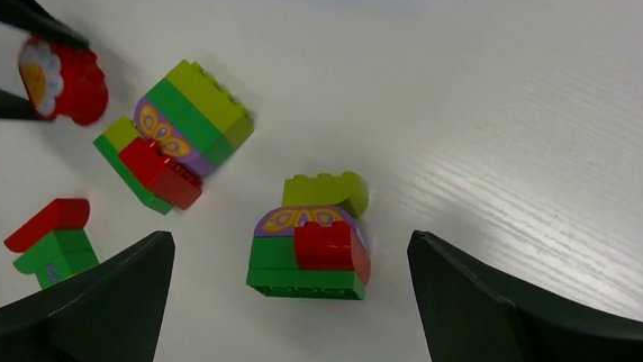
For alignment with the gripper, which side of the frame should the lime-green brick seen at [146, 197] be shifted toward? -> Right
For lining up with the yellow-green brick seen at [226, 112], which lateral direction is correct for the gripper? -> Left
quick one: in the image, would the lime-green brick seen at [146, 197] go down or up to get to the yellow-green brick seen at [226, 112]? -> Up
